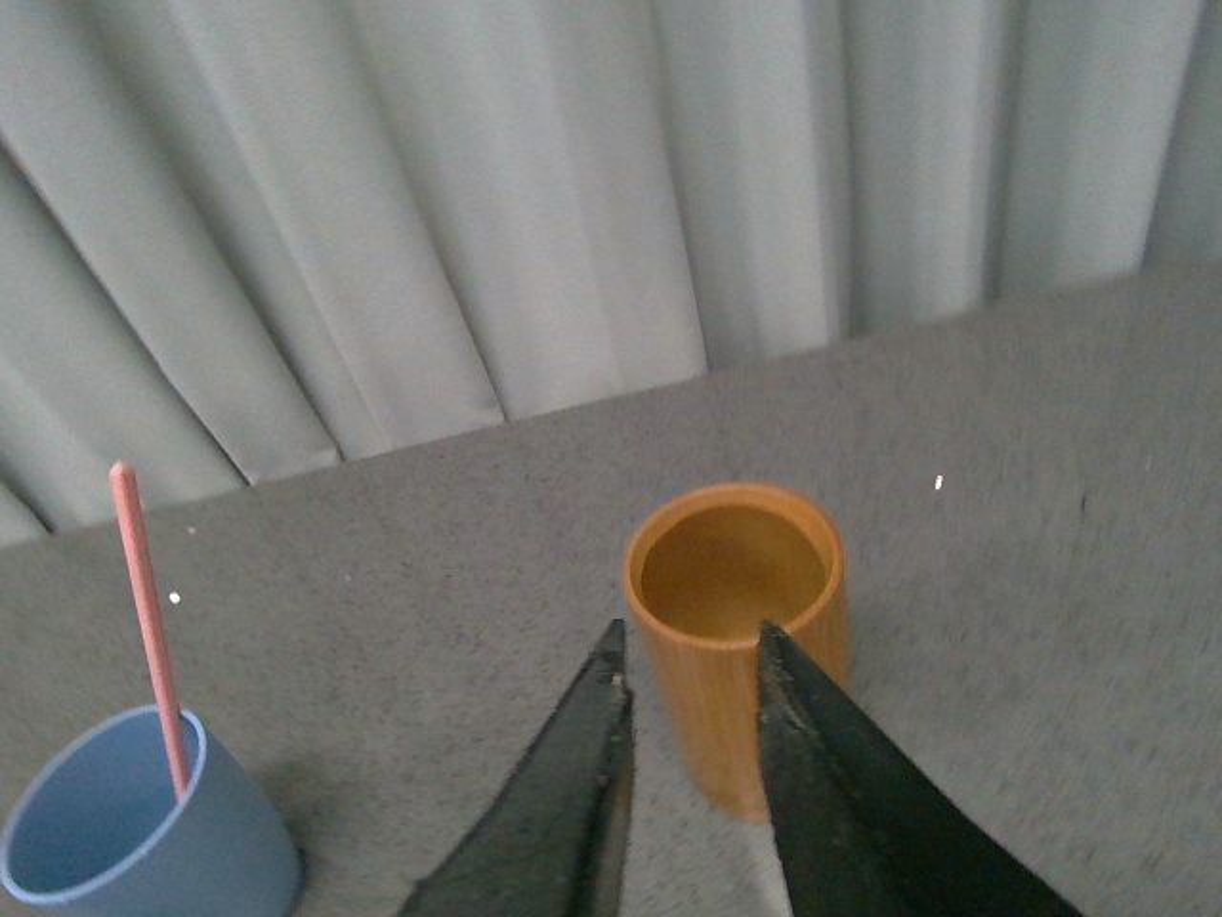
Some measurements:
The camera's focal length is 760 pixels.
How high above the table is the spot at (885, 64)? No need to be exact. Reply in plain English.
It's 7 inches up.
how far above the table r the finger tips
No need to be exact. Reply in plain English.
The tips are 10 inches up.
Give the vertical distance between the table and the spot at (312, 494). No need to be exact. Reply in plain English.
It's 0 inches up.
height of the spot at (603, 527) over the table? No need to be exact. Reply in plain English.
It's 0 inches up.
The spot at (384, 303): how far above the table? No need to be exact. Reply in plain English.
It's 5 inches up.
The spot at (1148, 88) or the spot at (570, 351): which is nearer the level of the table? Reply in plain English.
The spot at (570, 351) is lower.
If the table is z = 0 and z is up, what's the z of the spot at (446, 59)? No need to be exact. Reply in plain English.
It's 10 inches up.
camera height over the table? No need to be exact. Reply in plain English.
The camera is at 13 inches.
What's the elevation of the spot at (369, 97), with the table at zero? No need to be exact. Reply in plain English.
Its height is 10 inches.
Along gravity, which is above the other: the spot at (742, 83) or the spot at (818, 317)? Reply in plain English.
The spot at (742, 83) is higher.
